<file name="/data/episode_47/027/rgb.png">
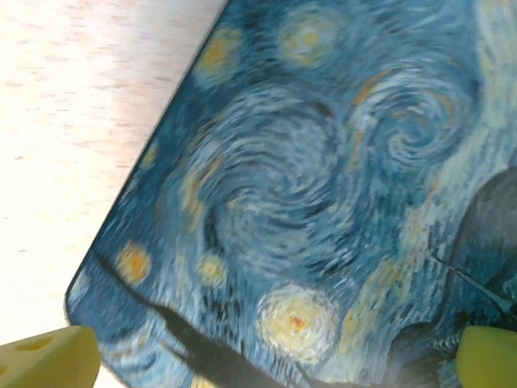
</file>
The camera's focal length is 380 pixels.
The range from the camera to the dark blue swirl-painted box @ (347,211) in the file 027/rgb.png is 101 millimetres.
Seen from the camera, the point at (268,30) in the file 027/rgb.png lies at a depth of 111 millimetres.
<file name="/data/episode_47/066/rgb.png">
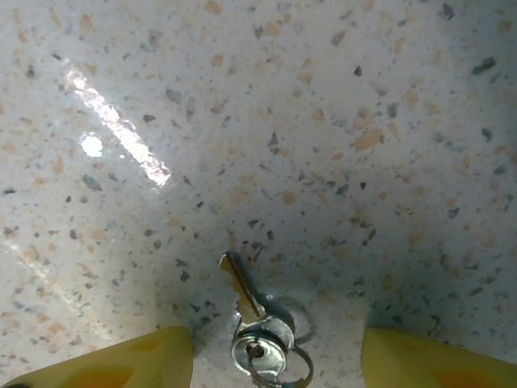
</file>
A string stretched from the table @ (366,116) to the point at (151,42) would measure 43 millimetres.
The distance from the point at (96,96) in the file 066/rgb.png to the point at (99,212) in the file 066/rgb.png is 25 millimetres.
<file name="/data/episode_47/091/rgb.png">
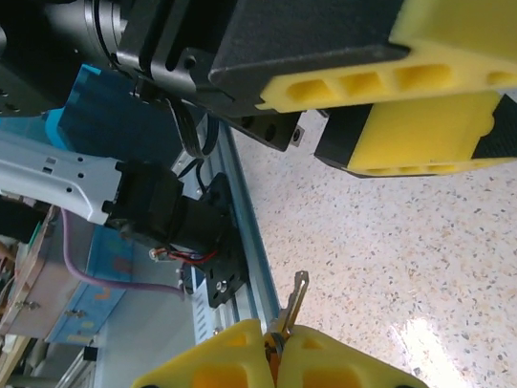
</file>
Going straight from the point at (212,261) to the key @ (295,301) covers 385 millimetres.
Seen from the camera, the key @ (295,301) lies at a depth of 93 millimetres.
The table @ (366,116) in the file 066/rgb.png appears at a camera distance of 72 millimetres.
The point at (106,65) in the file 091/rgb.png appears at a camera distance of 162 millimetres.
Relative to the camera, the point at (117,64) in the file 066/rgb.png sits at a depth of 73 millimetres.
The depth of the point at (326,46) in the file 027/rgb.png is 105 millimetres.
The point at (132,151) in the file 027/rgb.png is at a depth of 205 millimetres.
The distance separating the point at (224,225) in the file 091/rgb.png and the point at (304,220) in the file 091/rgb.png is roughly 133 millimetres.
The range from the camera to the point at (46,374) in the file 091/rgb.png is 3067 millimetres.
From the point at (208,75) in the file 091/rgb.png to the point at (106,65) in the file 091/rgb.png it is 100 millimetres.
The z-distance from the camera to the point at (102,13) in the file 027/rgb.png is 204 millimetres.
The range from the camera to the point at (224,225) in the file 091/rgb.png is 468 millimetres.
